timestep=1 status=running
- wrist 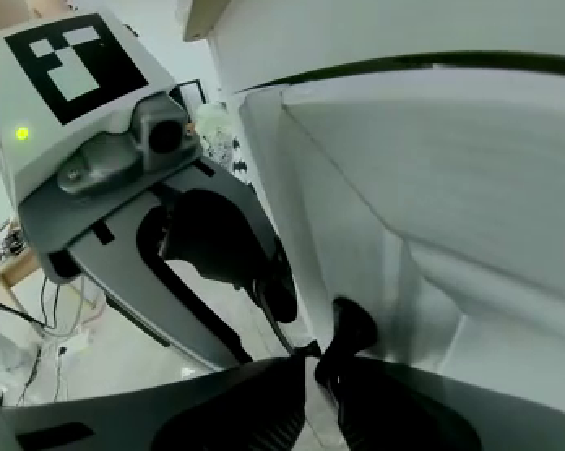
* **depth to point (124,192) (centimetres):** 12
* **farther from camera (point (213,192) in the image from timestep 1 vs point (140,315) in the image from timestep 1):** point (213,192) in the image from timestep 1
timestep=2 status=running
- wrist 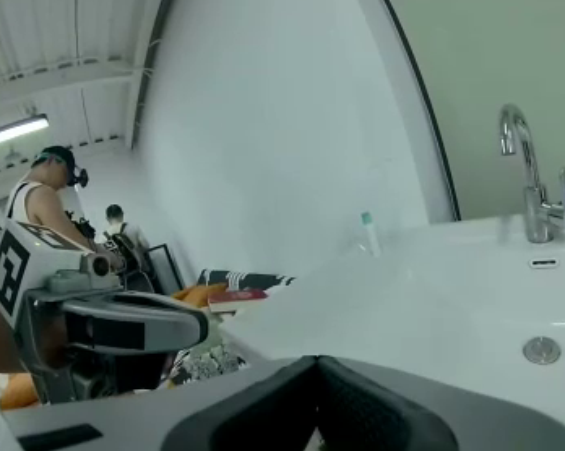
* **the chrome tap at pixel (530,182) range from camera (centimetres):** 31
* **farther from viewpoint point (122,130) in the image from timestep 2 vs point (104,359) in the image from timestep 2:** point (122,130) in the image from timestep 2
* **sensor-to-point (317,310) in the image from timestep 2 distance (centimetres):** 43
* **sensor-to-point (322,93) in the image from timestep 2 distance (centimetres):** 72
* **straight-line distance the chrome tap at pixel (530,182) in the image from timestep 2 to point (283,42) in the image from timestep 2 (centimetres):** 87
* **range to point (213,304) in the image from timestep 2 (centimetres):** 108
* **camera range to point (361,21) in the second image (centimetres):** 54
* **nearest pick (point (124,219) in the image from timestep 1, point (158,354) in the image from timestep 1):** point (124,219) in the image from timestep 1
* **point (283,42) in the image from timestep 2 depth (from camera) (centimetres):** 78
